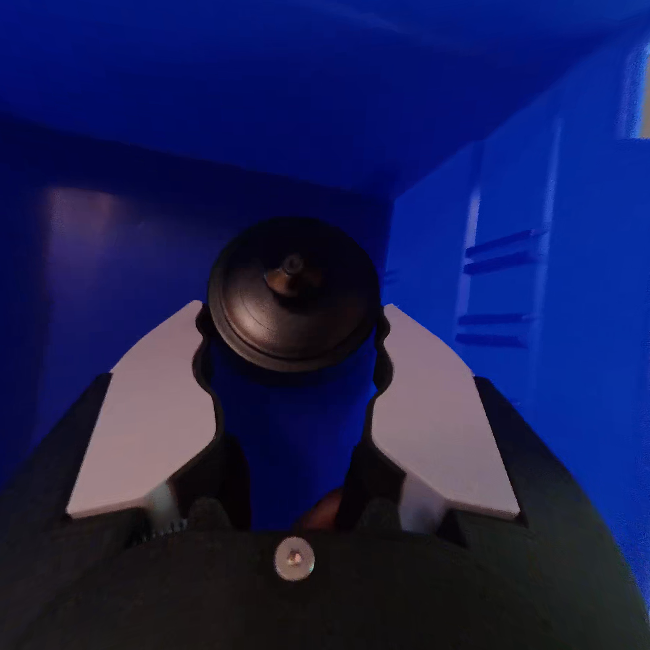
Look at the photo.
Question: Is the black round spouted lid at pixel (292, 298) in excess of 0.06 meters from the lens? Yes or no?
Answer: Yes

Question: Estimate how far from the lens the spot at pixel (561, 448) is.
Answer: 0.086 meters

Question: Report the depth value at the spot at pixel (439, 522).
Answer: 0.064 meters

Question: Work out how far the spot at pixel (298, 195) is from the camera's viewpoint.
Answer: 0.156 meters

